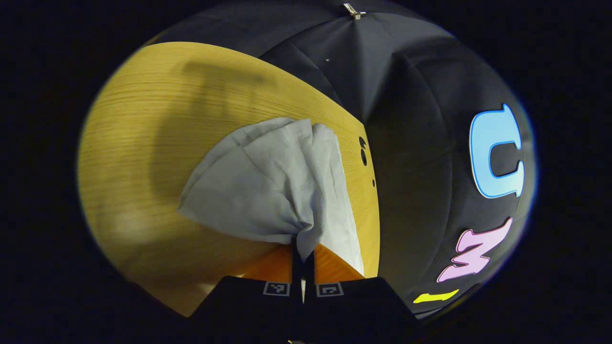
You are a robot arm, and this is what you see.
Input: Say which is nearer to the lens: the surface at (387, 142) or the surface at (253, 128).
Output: Checking the surface at (387, 142) against the surface at (253, 128), the one with less depth is the surface at (253, 128).
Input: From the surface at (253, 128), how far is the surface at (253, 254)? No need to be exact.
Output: Between the surface at (253, 128) and the surface at (253, 254), the distance is 0.12m.
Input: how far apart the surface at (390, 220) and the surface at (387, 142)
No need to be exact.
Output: A straight line from the surface at (390, 220) to the surface at (387, 142) would be 0.35m long.
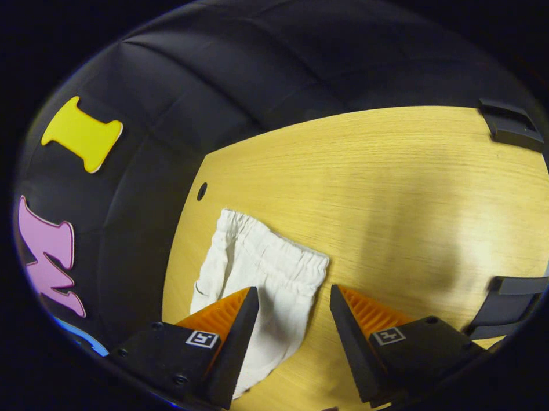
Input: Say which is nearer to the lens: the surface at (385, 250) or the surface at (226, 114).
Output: Checking the surface at (385, 250) against the surface at (226, 114), the one with less depth is the surface at (385, 250).
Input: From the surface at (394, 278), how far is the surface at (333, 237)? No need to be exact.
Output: Between the surface at (394, 278) and the surface at (333, 237), the distance is 0.07m.
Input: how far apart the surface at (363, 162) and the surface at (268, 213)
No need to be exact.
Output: A straight line from the surface at (363, 162) to the surface at (268, 213) would be 0.14m long.
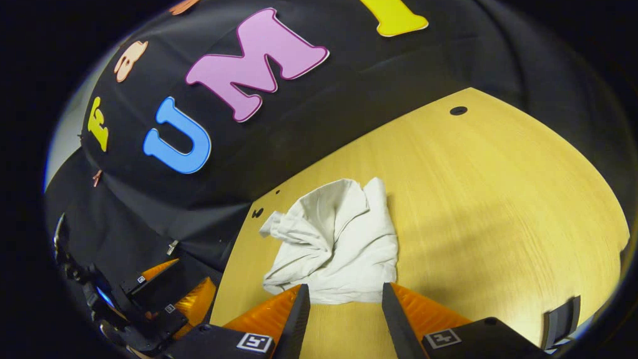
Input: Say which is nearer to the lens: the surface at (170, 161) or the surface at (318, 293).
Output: Checking the surface at (170, 161) against the surface at (318, 293), the one with less depth is the surface at (318, 293).
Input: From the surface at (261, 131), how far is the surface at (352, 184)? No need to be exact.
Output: Between the surface at (261, 131) and the surface at (352, 184), the distance is 0.44m.
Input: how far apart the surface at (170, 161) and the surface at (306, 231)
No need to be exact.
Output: A straight line from the surface at (170, 161) to the surface at (306, 231) would be 0.73m long.
